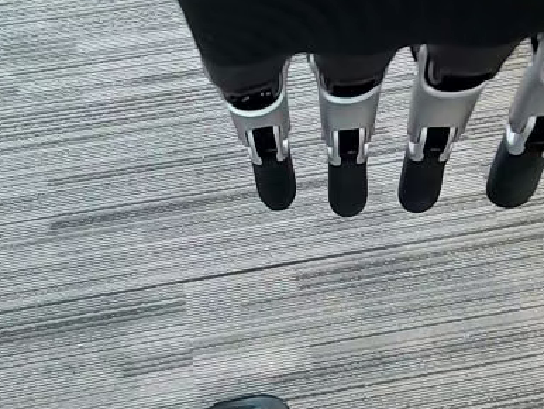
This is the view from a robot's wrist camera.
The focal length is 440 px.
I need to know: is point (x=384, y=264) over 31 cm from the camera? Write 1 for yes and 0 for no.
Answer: 1
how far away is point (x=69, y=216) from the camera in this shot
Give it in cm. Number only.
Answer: 63.4
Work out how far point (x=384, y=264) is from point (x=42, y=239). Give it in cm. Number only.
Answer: 48.3
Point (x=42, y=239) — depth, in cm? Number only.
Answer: 62.1
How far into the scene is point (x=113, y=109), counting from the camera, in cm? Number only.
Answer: 69.9
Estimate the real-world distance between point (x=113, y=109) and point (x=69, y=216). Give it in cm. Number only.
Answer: 18.2
